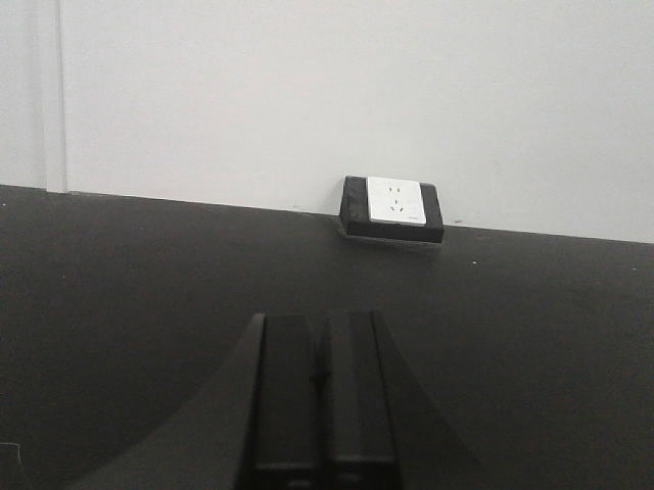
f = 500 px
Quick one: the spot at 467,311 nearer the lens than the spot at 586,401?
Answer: no
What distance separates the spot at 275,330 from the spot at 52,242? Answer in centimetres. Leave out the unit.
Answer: 56.7
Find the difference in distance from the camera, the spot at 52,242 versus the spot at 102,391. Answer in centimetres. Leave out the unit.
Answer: 22.3
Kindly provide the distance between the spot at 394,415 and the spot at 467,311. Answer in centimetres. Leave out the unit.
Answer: 50.9
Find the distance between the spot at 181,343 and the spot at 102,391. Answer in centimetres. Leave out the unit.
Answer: 8.1
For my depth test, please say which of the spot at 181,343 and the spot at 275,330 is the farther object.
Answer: spot at 181,343
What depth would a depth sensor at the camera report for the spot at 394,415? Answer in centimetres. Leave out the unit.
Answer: 8.4
